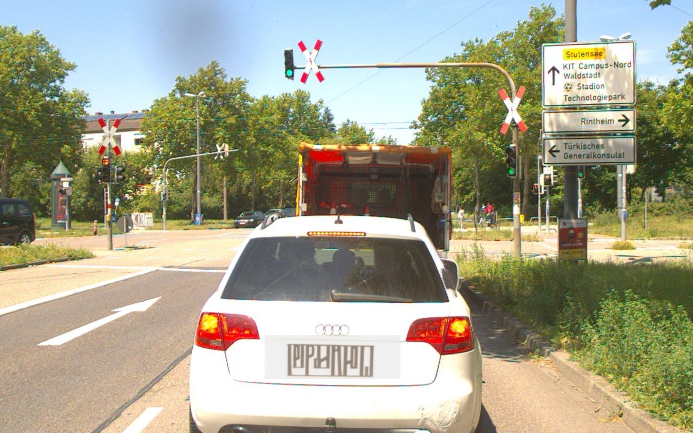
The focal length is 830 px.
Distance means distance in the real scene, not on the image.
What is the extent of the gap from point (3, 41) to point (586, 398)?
7267 cm

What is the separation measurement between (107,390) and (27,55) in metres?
67.2

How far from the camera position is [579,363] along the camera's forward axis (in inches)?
304

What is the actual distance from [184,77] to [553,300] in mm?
72423

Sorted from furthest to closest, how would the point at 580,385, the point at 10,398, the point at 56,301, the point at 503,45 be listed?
1. the point at 503,45
2. the point at 56,301
3. the point at 580,385
4. the point at 10,398

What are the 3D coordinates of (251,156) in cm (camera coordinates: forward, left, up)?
(7966, 903, 548)

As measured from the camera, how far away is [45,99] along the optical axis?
6785 centimetres

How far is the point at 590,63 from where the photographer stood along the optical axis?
60.1ft

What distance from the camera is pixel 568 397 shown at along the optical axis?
22.4ft

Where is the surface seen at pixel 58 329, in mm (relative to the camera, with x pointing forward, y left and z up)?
(10315, 3552, -1331)

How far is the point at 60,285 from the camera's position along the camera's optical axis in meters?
16.3

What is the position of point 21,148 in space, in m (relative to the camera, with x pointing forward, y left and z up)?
(66.48, 25.88, 5.20)

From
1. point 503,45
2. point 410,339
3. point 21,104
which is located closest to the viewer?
point 410,339

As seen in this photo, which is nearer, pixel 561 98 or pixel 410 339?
pixel 410 339

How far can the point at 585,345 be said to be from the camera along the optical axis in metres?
8.25

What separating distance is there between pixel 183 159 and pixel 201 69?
8335 mm

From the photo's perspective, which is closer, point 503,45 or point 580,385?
point 580,385

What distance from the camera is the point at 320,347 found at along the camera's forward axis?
4.32m

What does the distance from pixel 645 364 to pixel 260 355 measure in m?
3.52

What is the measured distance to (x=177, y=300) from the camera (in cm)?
1348

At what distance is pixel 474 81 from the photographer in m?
71.5

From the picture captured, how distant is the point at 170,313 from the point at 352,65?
14.7 meters
